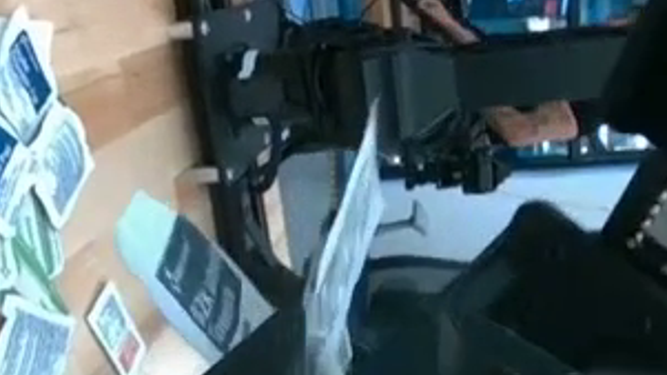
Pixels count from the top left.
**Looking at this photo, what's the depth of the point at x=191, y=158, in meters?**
0.531 m

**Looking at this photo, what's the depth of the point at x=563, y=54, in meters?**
0.492 m

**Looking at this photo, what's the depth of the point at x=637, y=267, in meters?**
0.164 m

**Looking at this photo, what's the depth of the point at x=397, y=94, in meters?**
0.501 m

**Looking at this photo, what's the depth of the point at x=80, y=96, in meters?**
0.385 m

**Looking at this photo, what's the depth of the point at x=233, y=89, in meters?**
0.534 m

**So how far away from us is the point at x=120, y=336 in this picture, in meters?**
0.407 m

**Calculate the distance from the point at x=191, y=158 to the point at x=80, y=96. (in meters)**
0.152 m

